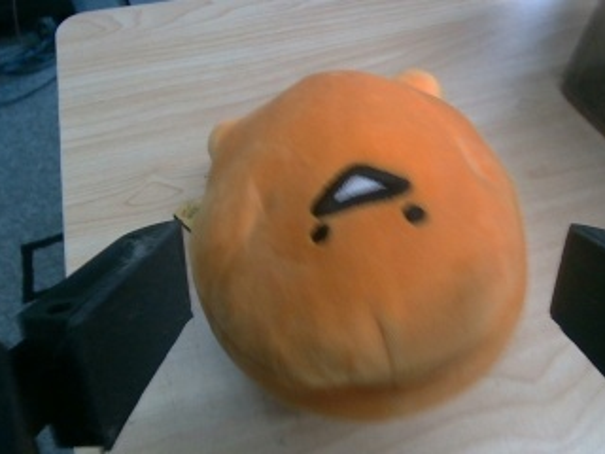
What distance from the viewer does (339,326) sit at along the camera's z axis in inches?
4.64

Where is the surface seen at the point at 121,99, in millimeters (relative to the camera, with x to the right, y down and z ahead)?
(-122, -87, 287)

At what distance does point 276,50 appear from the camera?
31.5 cm

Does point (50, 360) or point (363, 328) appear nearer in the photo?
point (50, 360)

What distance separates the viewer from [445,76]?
30.0 centimetres

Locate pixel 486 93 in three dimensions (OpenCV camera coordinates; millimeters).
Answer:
(135, -98, 290)

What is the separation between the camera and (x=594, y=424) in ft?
0.573

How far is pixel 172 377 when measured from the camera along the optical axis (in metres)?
0.190

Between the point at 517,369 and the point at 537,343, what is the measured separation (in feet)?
0.062

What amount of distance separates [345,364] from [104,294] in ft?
0.230

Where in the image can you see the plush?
[358, 246]

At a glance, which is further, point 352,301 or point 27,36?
point 27,36

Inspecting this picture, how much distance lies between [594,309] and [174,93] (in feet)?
0.915

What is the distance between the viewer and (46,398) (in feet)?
0.212

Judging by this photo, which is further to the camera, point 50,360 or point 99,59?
point 99,59

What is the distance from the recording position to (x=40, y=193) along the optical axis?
102.4 centimetres

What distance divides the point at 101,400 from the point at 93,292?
0.057 feet

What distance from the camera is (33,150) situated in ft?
3.596
